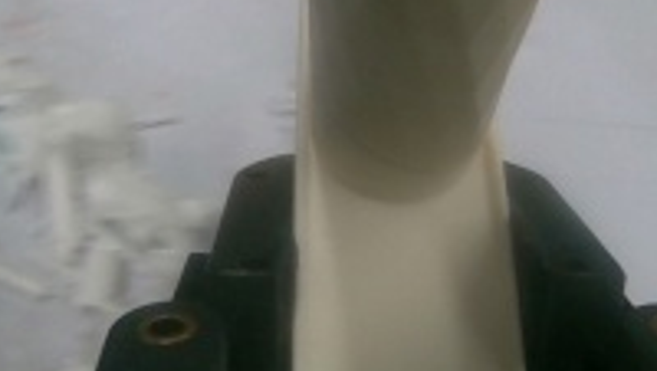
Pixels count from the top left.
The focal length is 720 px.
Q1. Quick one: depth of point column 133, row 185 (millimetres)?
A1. I'd estimate 213 mm.

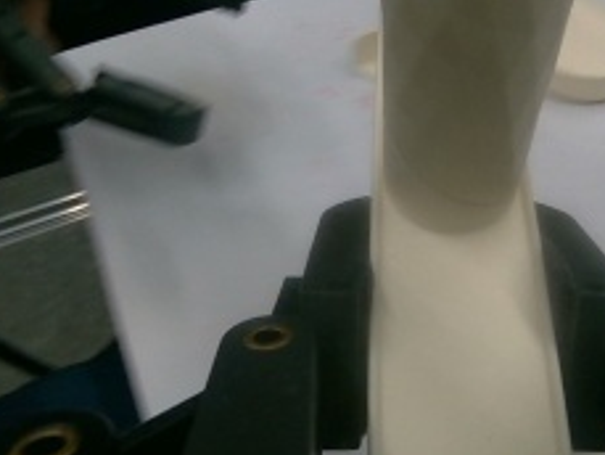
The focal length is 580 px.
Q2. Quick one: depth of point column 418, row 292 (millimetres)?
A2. I'd estimate 88 mm.

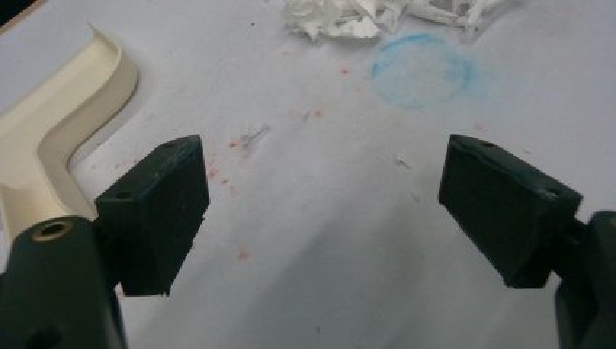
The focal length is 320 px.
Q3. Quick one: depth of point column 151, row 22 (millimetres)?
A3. I'd estimate 247 mm.

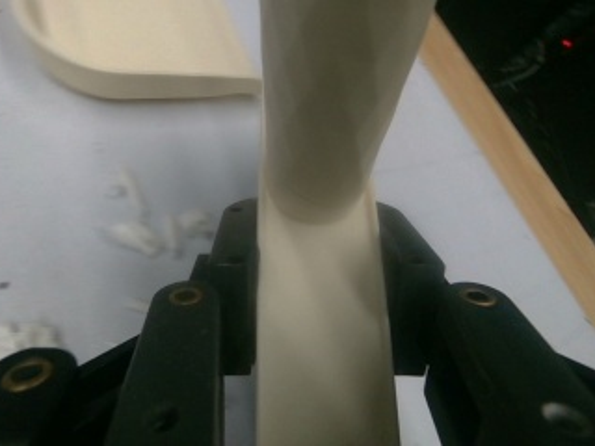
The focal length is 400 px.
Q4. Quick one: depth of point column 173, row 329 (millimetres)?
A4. I'd estimate 65 mm.

